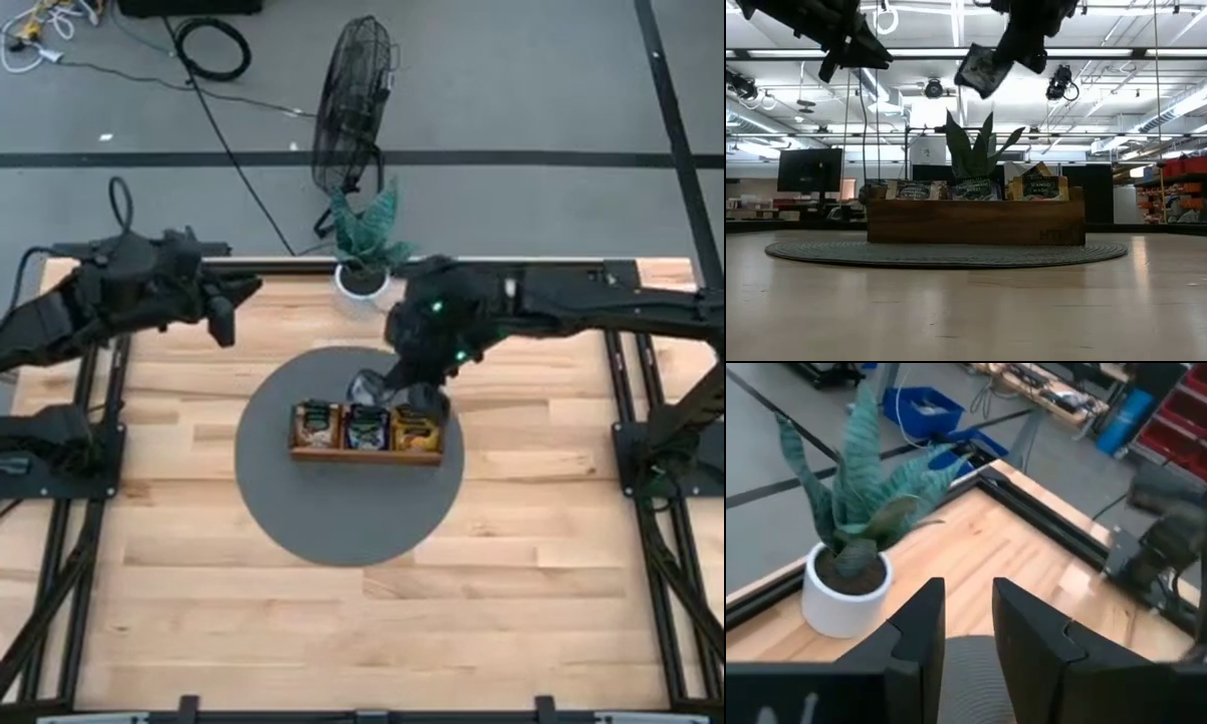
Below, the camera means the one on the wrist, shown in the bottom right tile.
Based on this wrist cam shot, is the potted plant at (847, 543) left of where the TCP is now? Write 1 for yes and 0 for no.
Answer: 1
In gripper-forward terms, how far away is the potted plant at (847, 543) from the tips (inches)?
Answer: 8.5 inches.
